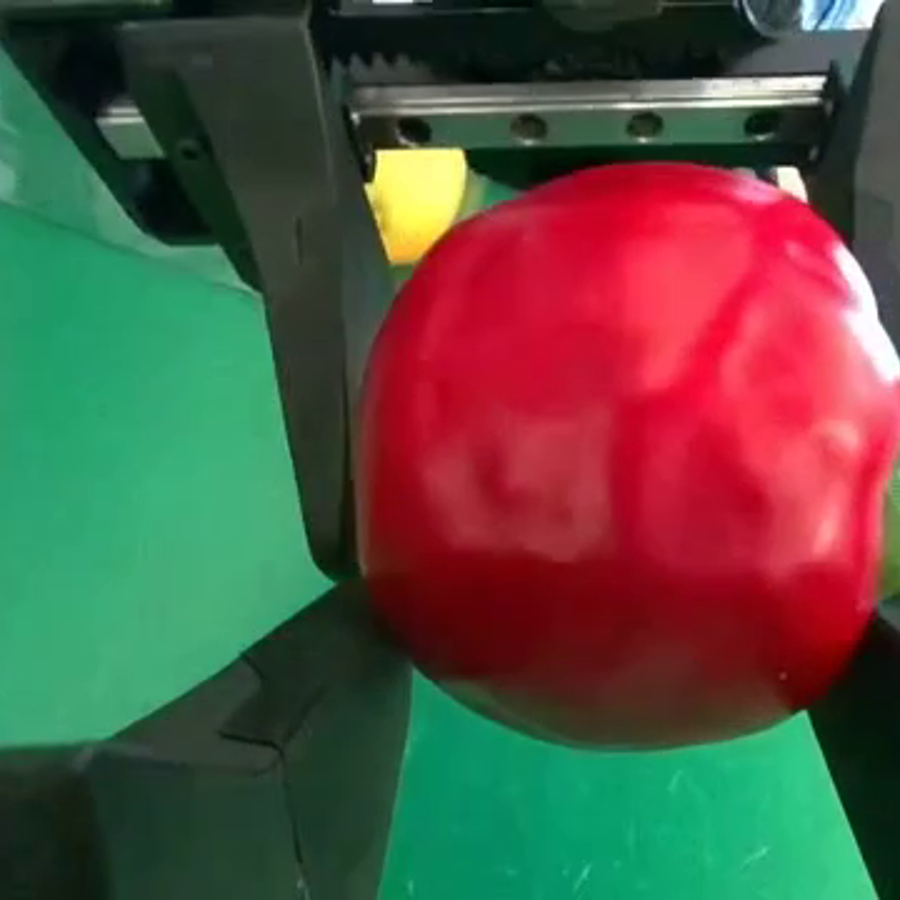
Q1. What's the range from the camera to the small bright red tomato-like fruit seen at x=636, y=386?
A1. Looks like 7 centimeters.

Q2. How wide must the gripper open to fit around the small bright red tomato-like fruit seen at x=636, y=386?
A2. Around 5 centimeters across.

